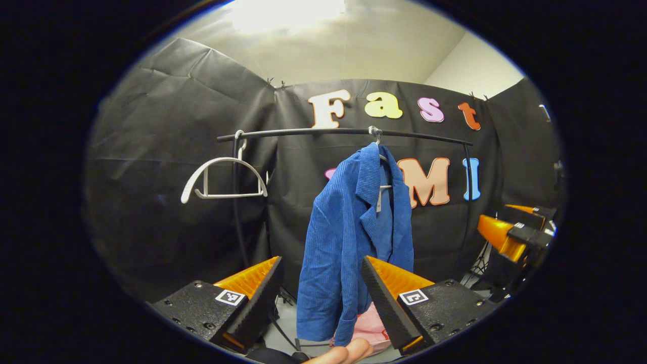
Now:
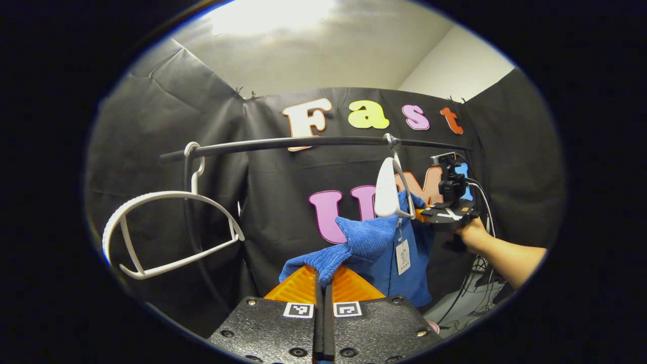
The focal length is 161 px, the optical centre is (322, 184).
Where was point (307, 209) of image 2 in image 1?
[322, 182]
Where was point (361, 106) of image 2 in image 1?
[377, 97]
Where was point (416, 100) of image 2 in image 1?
[434, 94]
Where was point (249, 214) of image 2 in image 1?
[274, 182]
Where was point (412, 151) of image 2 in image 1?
[421, 141]
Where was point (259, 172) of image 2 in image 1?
[285, 149]
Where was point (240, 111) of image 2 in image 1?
[271, 98]
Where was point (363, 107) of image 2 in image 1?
[379, 98]
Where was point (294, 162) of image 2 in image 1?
[315, 142]
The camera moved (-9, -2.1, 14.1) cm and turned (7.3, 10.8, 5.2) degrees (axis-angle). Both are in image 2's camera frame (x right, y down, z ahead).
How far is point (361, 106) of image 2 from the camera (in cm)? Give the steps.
Same point in image 1: (377, 97)
Lens distortion: too large to triangulate
Depth by eye ≈ 78.8 cm
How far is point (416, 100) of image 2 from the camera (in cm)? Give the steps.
Same point in image 1: (434, 94)
Lens distortion: too large to triangulate
Depth by eye ≈ 82.9 cm
